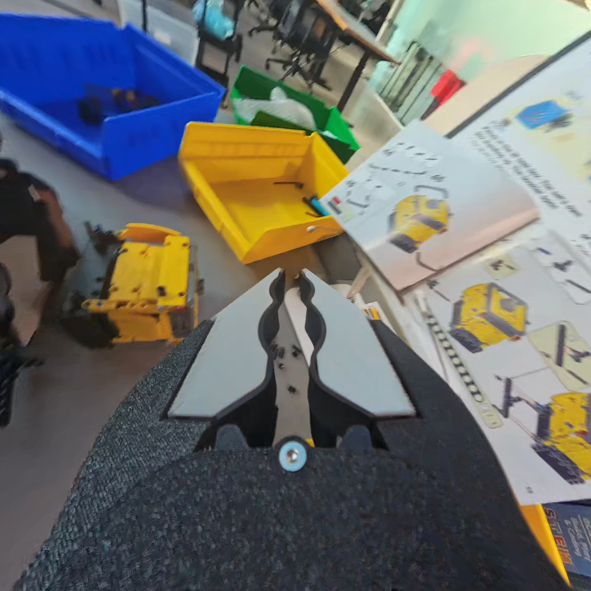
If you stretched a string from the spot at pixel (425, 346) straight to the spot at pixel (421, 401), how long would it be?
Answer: ~7.3 inches.
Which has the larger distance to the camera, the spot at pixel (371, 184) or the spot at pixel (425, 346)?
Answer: The spot at pixel (371, 184).
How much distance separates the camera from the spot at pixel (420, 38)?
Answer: ~158.3 inches.
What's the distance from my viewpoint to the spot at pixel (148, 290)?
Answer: ~9.2 inches.
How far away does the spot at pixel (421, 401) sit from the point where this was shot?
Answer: ~2.6 inches.
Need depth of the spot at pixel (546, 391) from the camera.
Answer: ~7.3 inches.
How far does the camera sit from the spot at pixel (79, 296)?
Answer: ~8.2 inches.
